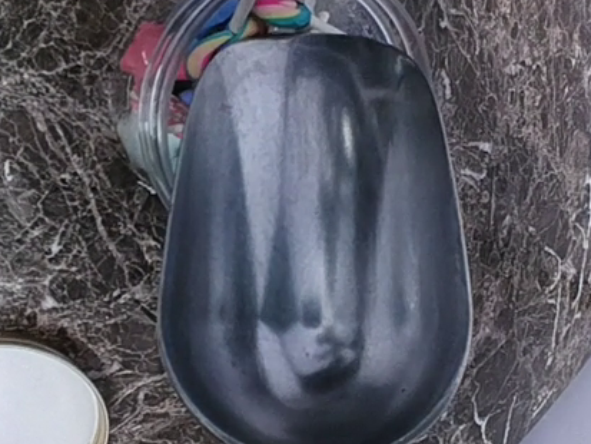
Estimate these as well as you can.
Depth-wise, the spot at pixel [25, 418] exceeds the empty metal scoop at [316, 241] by 0.070 meters.
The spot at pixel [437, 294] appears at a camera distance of 0.093 meters.
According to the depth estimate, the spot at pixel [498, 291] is 0.321 meters from the camera.
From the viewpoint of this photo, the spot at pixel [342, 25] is 0.186 meters away.
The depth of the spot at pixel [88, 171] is 0.154 meters.
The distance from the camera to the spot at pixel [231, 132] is 0.094 meters.
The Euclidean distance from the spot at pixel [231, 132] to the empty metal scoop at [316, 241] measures 0.027 meters.
